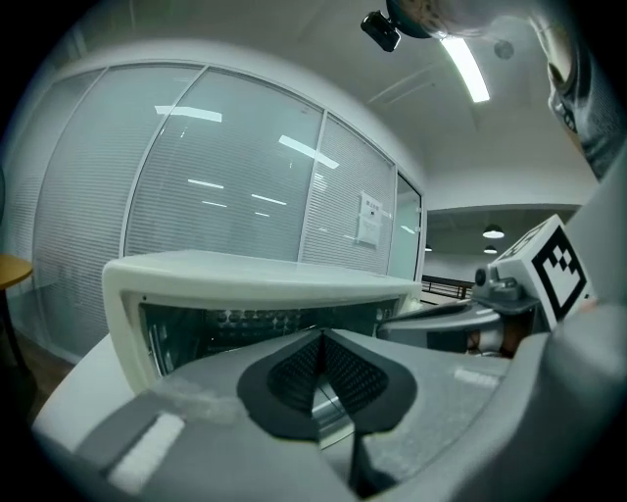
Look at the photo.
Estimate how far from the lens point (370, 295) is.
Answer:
6.4 inches
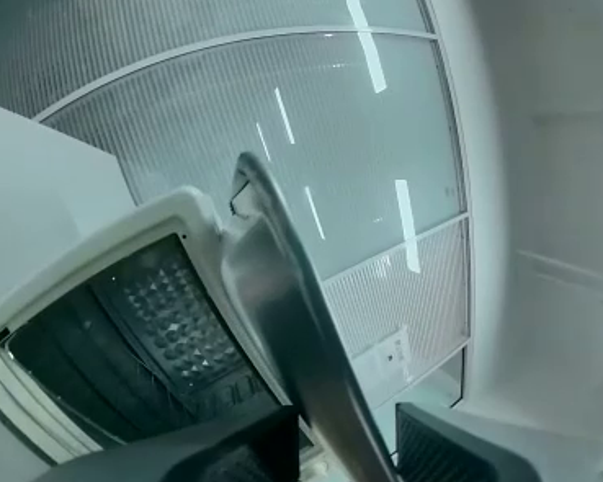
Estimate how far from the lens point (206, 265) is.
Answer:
7.5 inches
